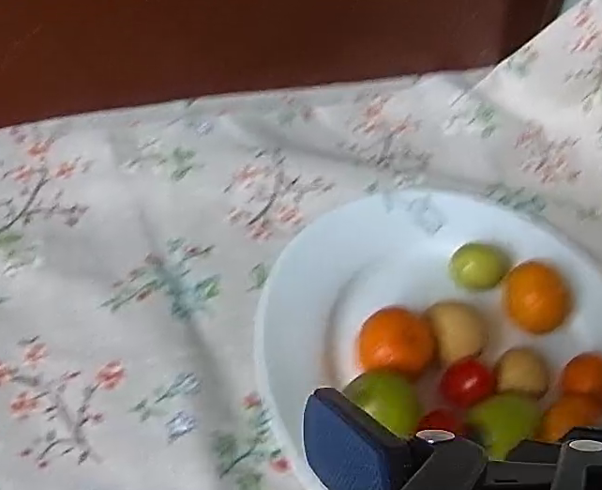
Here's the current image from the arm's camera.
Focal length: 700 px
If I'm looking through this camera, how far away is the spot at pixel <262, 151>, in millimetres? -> 357 millimetres.
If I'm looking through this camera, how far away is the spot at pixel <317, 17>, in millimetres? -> 367 millimetres.
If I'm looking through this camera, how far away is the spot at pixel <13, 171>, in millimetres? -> 320 millimetres.
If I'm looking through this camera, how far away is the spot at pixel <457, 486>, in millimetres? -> 91 millimetres.
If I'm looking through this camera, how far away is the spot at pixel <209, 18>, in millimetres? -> 337 millimetres.
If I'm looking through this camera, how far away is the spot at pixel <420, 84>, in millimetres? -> 433 millimetres.
